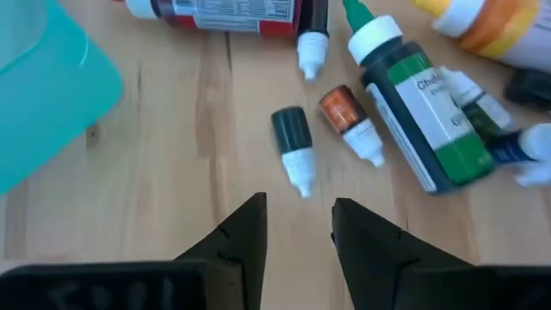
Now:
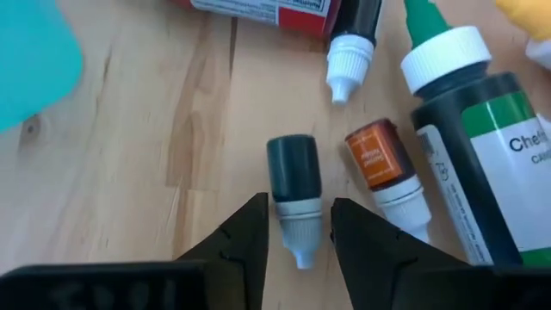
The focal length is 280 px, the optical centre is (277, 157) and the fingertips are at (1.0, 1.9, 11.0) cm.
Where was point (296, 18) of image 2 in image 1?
[271, 26]
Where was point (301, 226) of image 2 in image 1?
[302, 166]
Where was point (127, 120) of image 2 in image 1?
[162, 116]
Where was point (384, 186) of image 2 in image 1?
[349, 128]
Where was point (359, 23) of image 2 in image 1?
[315, 24]
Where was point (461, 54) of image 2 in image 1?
[383, 34]
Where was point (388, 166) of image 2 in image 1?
[349, 114]
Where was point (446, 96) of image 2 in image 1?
[378, 62]
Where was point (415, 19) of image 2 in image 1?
[352, 15]
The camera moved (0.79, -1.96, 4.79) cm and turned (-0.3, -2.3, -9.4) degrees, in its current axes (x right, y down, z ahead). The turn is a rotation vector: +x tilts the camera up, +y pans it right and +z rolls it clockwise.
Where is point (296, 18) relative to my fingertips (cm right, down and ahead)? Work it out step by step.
Match in image 1: (271, 26)
Lens distortion: small
Without the rotation = (271, 26) rotated by (0.3, 2.3, 9.4) degrees = (304, 26)
Shift in x = 304 - 296 = 8 px, too small to triangulate
Estimated depth ≈ 10.6 cm
Right of the camera = (x - centre x) × depth / focal length = (296 - 277) × 10.6 / 280 = 0.7 cm
Down from the camera = (y - centre y) × depth / focal length = (18 - 157) × 10.6 / 280 = -5.3 cm
From the fingertips = (right, down, depth) - fingertips = (0.7, -5.3, 10.6) - (1.0, 1.9, 11.0) = (-0.3, -7.2, -0.4) cm
If I closed now, would that point be between the fingertips? no
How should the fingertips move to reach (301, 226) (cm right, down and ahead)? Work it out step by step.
Match in image 1: (302, 166)
Lens distortion: small
Without the rotation = (302, 166) rotated by (0.3, 2.3, 9.4) degrees = (312, 169)
Shift in y = 169 - 226 = -57 px
Pixels from centre = 169 - 157 = 12 px
Depth = (focal length × move down - pixels from centre × move ahead) / shift = (280 × (-1.96) - 12 × 4.79) / (-57) = (-548.8 - 57.48) / (-57) = -606.28 / (-57) = 10.6 cm
Right of the camera = (x - centre x) × depth / focal length = (301 - 277) × 10.6 / 280 = 0.9 cm
Down from the camera = (y - centre y) × depth / focal length = (226 - 157) × 10.6 / 280 = 2.6 cm
From the fingertips = (right, down, depth) - fingertips = (0.9, 2.6, 10.6) - (1.0, 1.9, 11.0) = (-0.1, 0.7, -0.4) cm
If I closed now, would that point be between the fingertips? yes
